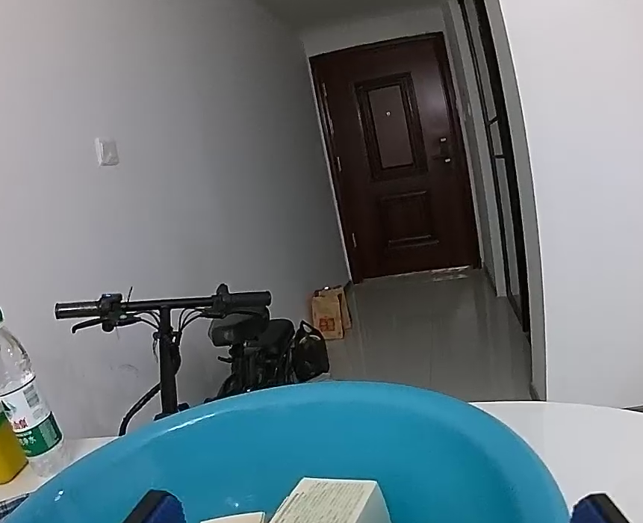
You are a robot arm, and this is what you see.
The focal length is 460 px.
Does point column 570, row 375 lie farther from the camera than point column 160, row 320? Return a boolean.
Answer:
True
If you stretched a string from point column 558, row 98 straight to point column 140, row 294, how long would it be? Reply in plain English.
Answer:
The distance separating point column 558, row 98 and point column 140, row 294 is roughly 1.45 m.
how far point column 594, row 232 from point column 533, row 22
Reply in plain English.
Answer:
The segment joining point column 594, row 232 and point column 533, row 22 has a length of 0.70 m.
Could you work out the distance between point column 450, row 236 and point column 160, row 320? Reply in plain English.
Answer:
The segment joining point column 450, row 236 and point column 160, row 320 has a length of 3.40 m.
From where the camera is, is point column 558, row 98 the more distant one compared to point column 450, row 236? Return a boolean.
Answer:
False
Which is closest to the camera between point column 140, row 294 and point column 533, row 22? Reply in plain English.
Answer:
Comparing how far point column 140, row 294 and point column 533, row 22 are from the camera, the nearer is point column 533, row 22.
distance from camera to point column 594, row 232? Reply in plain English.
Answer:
By my estimate, point column 594, row 232 is 1.27 m from the camera.
